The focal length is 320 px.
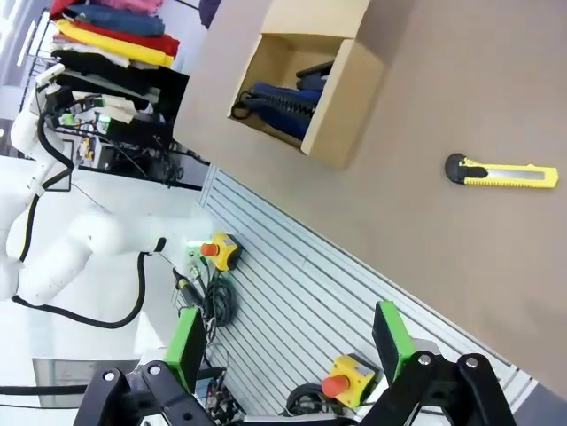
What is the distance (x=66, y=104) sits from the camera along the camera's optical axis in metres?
0.606

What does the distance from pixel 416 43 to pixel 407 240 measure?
0.964ft

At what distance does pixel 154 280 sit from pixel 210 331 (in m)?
0.446

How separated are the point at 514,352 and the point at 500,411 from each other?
31.5cm

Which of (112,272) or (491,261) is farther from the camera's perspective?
(112,272)

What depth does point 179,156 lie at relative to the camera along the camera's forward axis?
2.948 metres

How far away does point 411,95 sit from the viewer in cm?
41.1

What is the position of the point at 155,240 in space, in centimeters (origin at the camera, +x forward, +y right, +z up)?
(84.9, -36.1, -6.0)

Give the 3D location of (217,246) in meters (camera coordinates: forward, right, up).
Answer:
(0.862, -0.183, -0.073)

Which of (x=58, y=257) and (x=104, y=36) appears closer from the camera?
(x=58, y=257)

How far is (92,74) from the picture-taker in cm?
148.5

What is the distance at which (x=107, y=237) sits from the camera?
2.300 ft

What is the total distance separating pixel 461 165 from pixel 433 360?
12.85 inches

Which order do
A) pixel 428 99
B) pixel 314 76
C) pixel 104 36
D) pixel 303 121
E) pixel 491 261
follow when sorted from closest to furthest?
1. pixel 491 261
2. pixel 428 99
3. pixel 303 121
4. pixel 314 76
5. pixel 104 36

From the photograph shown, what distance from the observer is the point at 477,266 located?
1.097ft

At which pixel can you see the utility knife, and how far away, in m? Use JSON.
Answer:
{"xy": [502, 173], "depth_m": 0.312}

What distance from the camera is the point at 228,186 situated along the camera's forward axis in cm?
94.4

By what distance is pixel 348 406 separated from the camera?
552 millimetres
